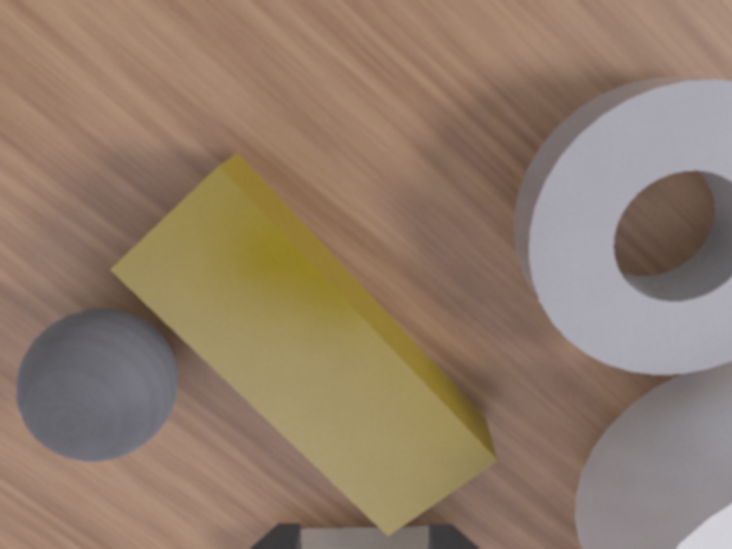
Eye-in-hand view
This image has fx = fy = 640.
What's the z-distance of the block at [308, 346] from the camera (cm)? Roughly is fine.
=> 16cm
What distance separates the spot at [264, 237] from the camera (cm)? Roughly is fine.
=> 15cm
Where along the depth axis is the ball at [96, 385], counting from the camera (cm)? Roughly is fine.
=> 15cm
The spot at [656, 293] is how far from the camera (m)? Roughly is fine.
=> 0.16m
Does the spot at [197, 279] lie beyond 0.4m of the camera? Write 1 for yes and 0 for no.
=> 0
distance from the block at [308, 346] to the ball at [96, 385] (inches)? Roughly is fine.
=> 2in
